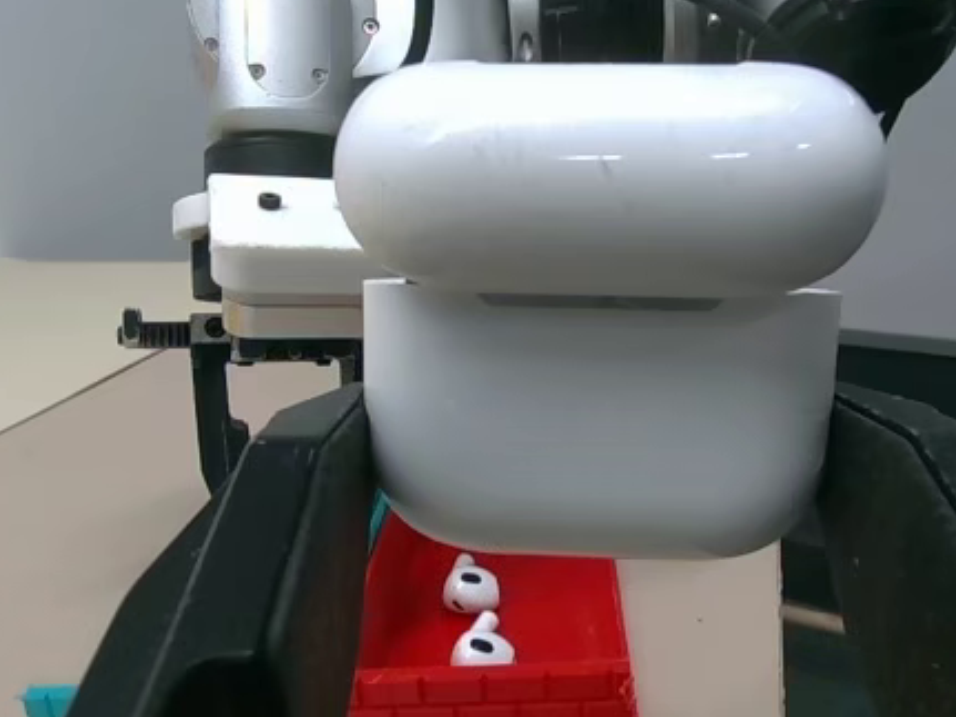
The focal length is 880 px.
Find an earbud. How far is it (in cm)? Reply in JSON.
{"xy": [469, 591], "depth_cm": 26.0}
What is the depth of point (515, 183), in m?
0.075
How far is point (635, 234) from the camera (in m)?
0.076
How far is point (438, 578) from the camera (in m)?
0.283
